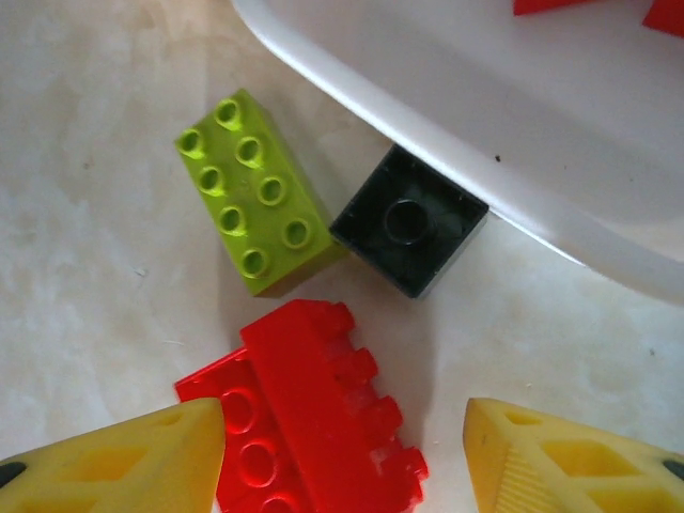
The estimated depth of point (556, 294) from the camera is 0.122 metres.
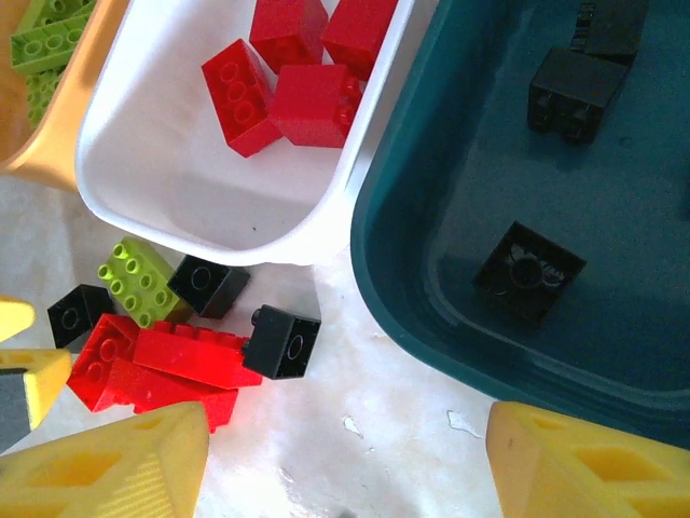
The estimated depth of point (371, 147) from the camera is 0.175 metres.
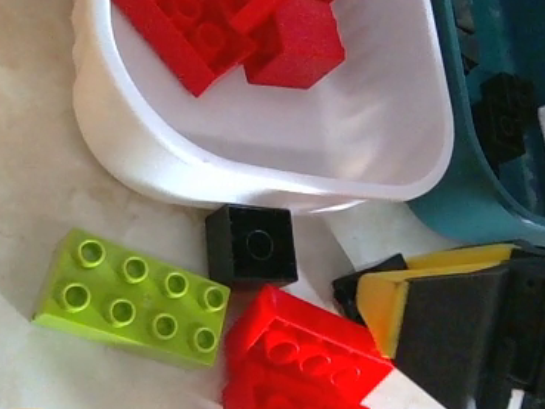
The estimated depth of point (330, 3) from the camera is 0.304 metres.
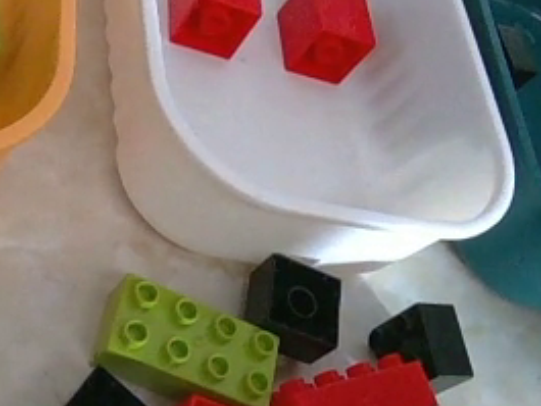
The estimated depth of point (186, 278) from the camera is 0.317 metres.
